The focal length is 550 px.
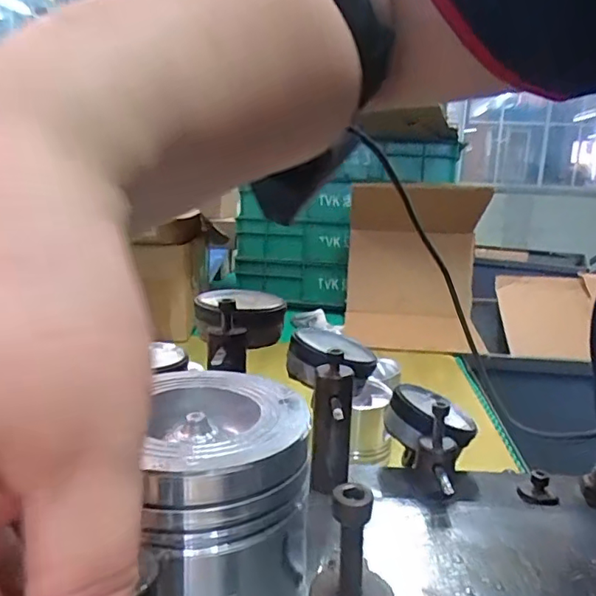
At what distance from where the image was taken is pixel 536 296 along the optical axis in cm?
221.7

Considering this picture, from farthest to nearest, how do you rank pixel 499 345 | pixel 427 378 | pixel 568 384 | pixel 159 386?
pixel 499 345
pixel 568 384
pixel 427 378
pixel 159 386

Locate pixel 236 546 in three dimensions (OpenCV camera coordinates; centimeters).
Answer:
(-2.0, 8.0, 17.8)

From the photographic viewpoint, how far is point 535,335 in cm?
216.6

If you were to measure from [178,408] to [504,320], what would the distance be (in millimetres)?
2132

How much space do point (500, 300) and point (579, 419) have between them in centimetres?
95.2

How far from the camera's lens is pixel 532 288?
7.339ft

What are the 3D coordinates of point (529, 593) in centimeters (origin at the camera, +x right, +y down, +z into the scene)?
(9.6, 12.2, 22.9)

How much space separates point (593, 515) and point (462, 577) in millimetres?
97

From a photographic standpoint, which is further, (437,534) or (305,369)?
(305,369)

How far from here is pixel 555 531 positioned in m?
0.271

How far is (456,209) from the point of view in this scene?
1.159 m

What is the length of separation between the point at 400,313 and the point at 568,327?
1.274 metres

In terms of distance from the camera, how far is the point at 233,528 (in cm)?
17.6

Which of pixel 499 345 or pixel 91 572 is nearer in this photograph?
pixel 91 572

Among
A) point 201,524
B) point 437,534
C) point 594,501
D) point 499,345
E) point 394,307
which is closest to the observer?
point 201,524

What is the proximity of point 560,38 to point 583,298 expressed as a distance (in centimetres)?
211.7

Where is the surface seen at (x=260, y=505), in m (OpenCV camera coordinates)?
(-0.012, 0.068, 0.180)

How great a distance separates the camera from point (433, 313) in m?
1.211

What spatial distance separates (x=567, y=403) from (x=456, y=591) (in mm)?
1254

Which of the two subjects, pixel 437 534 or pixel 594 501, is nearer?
pixel 437 534

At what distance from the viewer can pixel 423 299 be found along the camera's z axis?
122.2 centimetres

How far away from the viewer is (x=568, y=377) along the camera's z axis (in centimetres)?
138.7
